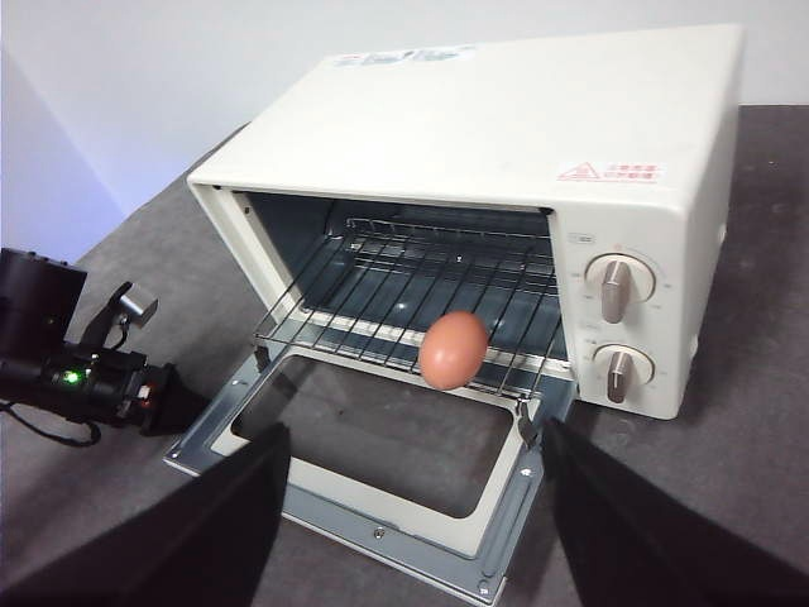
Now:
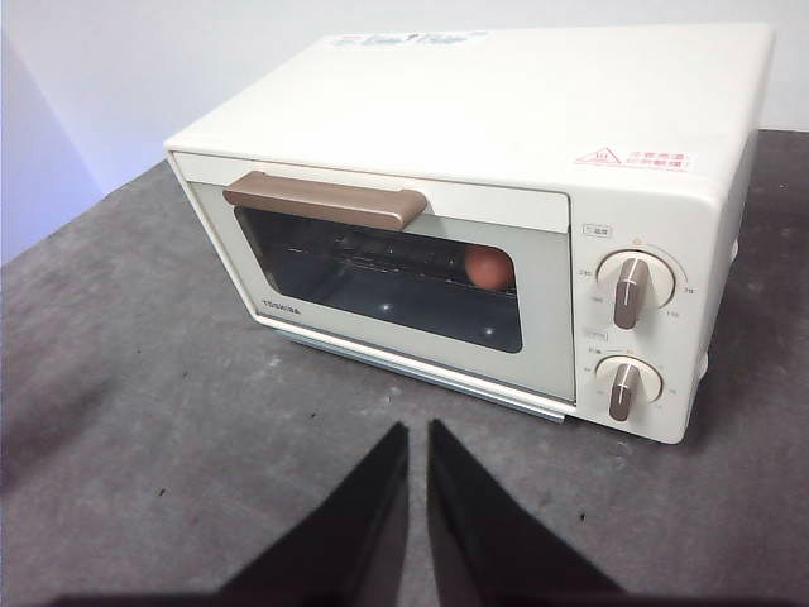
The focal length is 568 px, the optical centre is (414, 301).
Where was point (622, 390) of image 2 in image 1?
[616, 375]
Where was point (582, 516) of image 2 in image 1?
hidden
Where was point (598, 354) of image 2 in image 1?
[594, 344]
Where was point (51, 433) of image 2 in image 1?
[105, 444]
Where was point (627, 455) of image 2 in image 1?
[630, 431]
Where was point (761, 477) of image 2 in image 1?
[754, 443]
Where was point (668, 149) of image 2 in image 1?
[641, 161]
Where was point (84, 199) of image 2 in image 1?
[104, 216]
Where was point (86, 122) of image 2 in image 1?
[100, 142]
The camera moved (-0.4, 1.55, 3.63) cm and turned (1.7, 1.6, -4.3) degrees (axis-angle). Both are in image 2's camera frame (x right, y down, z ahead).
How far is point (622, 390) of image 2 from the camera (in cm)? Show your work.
Match in image 1: (616, 375)
Lens distortion: small
With the camera's turn undone = (616, 375) rotated by (-1.7, -1.6, 4.3) degrees = (593, 406)
Shift in x = 593 - 622 = -29 px
Pixels from centre = 593 - 414 = 179 px
Depth = (focal length × move right - pixels from centre × move ahead) / shift = (568 × (-0.4) - 179 × 3.63) / (-29) = (-227.2 - 649.77) / (-29) = -876.97 / (-29) = 30.2 cm
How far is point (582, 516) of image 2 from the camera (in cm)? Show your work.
Match in image 1: hidden, so can't triangulate
Depth ≈ 35.5 cm
